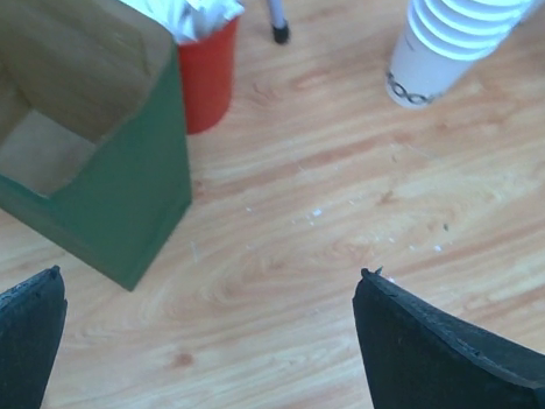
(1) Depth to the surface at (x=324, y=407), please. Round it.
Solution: 46 centimeters
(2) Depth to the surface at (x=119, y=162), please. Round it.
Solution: 27 centimeters
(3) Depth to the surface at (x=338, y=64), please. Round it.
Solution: 59 centimeters
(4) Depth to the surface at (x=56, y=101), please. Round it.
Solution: 46 centimeters
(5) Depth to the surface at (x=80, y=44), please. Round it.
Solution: 33 centimeters
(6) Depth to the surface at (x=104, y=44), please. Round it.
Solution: 31 centimeters
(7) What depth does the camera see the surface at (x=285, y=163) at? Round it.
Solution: 54 centimeters
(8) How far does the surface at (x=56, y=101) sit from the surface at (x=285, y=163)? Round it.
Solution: 24 centimeters
